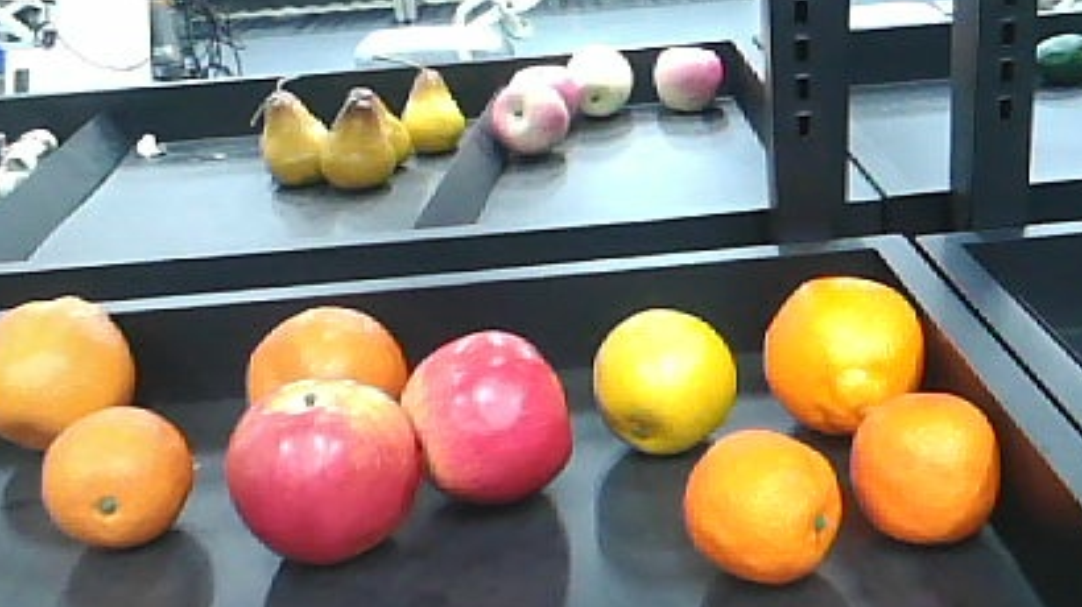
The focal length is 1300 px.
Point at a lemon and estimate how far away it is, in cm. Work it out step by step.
Pixel: (666, 381)
Opposite edges: (665, 310), (665, 455)
Span in the image = 455 - 310 = 145 px
Actual span: about 8.4 cm
Depth = focal length * actual span / span in the image = 1300 * 8.4 / 145 = 75.3 cm
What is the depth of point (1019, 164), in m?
0.90
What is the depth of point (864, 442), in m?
0.65
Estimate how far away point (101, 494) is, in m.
0.69
